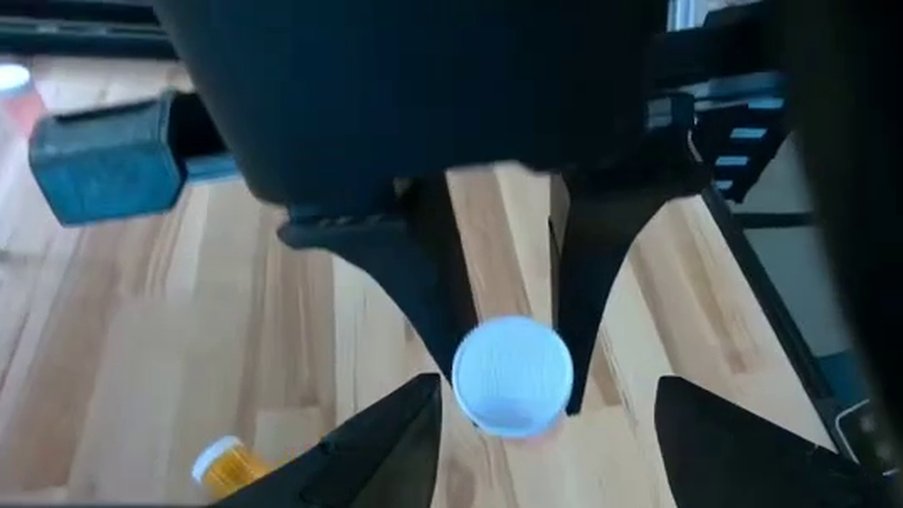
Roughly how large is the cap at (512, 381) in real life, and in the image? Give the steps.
Real span ≈ 2.6 cm
Edges: (512, 317), (512, 438)
Apparent span = 438 - 317 = 121 px
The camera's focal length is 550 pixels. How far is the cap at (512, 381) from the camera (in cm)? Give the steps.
Depth = focal length × real span / apparent span = 550 × 2.6 / 121 = 11.8 cm
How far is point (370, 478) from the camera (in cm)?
6.4
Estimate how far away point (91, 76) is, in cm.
44.2
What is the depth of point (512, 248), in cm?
40.9
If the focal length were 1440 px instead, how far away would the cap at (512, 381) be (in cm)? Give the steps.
Depth = focal length × real span / apparent span = 1440 × 2.6 / 121 = 30.9 cm
